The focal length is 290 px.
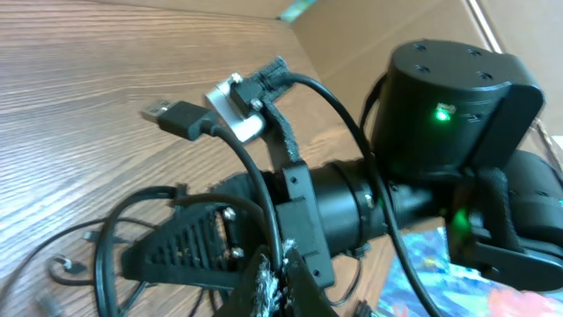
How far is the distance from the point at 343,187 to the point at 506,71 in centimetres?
10.2

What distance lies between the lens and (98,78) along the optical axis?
410 mm

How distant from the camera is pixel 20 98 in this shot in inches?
13.12

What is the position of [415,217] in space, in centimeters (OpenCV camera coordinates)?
(8.6, 3.8, 18.5)

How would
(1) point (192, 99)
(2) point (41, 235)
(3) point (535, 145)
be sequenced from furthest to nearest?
(3) point (535, 145), (1) point (192, 99), (2) point (41, 235)

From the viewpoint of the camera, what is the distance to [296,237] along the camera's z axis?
13.9 cm

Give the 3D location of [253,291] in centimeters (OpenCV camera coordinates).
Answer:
(-0.6, 2.9, 6.4)

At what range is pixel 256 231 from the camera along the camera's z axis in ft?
0.520

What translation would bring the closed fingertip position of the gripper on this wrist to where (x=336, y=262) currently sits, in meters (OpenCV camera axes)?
(0.123, 0.201, 0.551)

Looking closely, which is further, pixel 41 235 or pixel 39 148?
pixel 39 148

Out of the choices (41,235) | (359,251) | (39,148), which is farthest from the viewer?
(39,148)

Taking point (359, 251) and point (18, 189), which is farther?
point (18, 189)

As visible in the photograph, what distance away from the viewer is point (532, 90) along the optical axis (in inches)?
5.25

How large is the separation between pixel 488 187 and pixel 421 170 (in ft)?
0.125

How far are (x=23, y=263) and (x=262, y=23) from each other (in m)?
0.749

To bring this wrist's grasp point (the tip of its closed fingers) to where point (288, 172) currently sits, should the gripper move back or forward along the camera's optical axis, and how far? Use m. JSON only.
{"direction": "forward", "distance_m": 0.049}

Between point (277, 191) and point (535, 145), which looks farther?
point (535, 145)

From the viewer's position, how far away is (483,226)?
16.3 centimetres

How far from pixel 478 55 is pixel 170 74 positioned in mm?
476

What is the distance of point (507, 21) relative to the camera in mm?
664

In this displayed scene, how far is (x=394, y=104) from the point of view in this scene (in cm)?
15.3

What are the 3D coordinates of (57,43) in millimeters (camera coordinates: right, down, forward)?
(-307, -158, 387)

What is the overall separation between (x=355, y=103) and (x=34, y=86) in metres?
0.787

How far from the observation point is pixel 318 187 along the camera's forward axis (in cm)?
17.2

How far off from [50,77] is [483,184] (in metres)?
0.476

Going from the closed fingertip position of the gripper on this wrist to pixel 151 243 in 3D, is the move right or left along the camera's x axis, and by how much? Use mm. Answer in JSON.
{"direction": "left", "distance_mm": 70}

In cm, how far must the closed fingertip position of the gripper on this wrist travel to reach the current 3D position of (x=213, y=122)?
7.5
